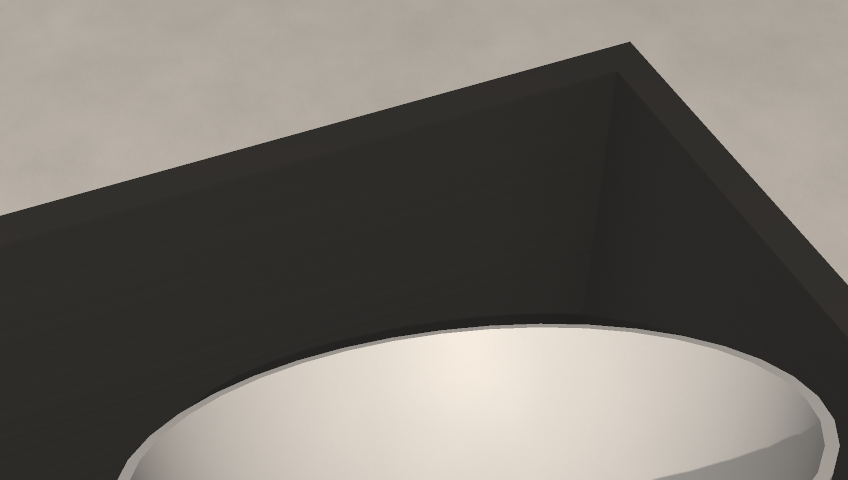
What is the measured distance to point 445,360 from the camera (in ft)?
1.315

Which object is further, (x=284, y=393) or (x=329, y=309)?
(x=329, y=309)

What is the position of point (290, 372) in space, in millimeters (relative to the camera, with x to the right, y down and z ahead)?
(-36, 35, 387)

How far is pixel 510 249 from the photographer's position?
46.7 centimetres

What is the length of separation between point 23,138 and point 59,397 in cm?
26.6

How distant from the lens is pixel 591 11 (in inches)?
29.07

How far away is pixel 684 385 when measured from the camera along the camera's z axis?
0.374m

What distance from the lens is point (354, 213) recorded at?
425 mm

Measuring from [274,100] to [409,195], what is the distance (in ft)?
0.878

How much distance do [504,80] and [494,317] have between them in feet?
0.310

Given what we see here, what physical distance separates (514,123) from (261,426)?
119 millimetres

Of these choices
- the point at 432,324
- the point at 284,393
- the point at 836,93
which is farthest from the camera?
the point at 836,93

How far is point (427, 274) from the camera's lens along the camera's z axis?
1.503 feet

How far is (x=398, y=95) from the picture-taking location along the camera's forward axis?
2.258 ft

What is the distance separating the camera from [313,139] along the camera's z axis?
40.8 cm

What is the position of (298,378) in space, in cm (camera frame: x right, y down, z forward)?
(-3.3, 3.7, 38.8)

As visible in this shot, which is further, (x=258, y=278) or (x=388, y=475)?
(x=258, y=278)

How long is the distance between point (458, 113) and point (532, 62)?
0.979ft

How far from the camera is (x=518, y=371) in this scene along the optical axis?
0.399 meters

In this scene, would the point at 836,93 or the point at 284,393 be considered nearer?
the point at 284,393

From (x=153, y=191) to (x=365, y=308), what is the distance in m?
0.091

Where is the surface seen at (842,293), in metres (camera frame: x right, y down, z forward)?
(0.106, 0.014, 0.370)

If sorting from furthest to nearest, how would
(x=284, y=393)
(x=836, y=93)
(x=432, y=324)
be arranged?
(x=836, y=93) → (x=432, y=324) → (x=284, y=393)
